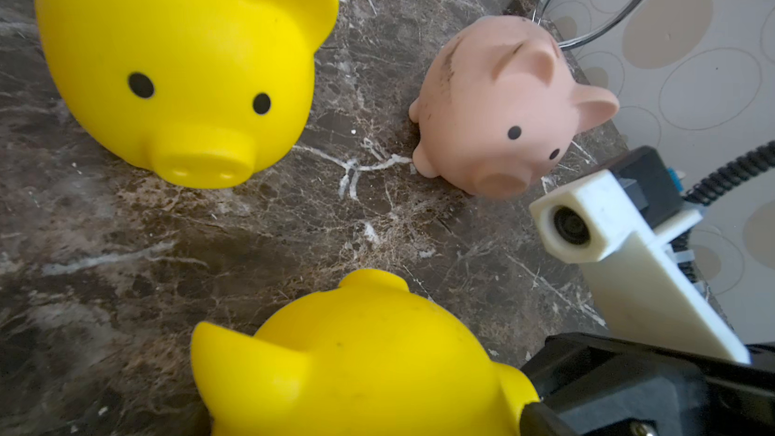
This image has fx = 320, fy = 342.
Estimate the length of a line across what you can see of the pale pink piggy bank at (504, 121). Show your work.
Actual size ≈ 10.6 cm
Opposite edges: (438, 55), (551, 168)
Size in the image = sqrt((551 - 438)^2 + (168 - 55)^2) = 160 px
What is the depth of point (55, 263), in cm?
13.2
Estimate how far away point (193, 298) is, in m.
0.150
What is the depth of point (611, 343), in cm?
15.3
